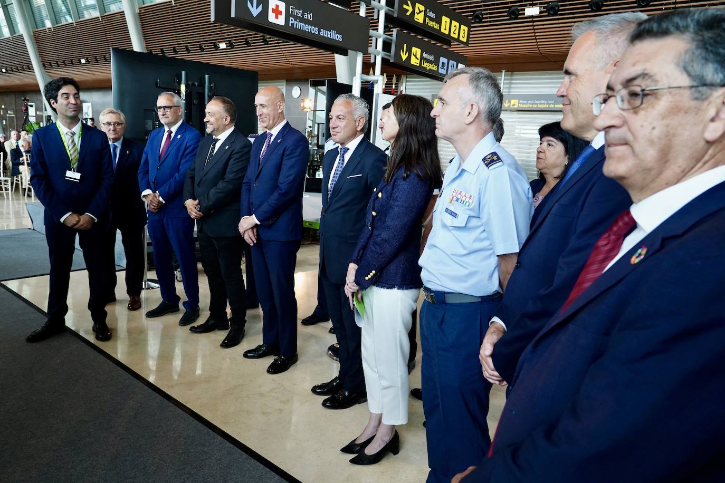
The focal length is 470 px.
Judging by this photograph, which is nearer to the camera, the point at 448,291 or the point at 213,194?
the point at 448,291

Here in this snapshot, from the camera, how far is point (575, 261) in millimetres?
1001

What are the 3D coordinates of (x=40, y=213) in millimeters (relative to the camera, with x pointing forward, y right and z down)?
(7500, -5147, -443)

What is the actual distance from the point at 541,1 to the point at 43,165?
753 centimetres

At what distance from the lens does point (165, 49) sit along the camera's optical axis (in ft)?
40.9

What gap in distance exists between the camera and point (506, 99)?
9.95m

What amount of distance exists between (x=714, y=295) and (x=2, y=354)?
3933 millimetres

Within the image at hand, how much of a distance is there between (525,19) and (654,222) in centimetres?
849

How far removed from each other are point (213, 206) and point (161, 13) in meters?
10.1

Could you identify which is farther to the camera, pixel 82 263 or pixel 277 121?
pixel 82 263

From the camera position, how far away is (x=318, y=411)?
271 centimetres

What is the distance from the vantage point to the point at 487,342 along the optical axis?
1386 millimetres

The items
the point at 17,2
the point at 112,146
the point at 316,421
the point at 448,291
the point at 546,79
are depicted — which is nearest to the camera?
the point at 448,291

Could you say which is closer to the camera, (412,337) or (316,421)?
(316,421)

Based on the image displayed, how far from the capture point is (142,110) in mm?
5516

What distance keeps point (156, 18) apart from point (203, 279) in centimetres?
923

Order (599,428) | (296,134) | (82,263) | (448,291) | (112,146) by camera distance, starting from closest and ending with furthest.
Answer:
1. (599,428)
2. (448,291)
3. (296,134)
4. (112,146)
5. (82,263)

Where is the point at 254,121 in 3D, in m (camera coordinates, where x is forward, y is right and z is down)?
(7.20, -1.66, -1.85)

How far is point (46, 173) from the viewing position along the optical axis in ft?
11.2

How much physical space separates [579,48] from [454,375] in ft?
3.73

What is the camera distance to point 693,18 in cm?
73

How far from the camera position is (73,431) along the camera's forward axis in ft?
7.77

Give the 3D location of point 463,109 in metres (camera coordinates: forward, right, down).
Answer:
(1.72, 0.37, -0.48)
